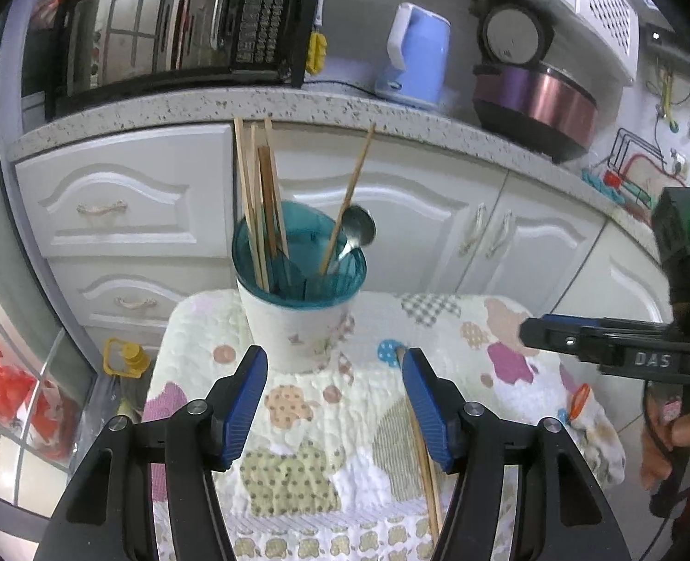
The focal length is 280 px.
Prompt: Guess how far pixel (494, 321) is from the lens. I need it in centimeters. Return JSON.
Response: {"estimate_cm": 41.2}

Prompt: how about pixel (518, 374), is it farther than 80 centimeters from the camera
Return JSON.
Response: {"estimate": false}

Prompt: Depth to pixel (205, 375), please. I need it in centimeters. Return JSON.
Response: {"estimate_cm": 26.0}

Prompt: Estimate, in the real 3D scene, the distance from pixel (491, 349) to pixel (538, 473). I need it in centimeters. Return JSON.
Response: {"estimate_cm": 36.4}

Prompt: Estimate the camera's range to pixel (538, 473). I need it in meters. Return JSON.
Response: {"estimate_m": 0.045}

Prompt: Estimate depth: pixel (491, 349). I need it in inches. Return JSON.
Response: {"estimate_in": 14.4}

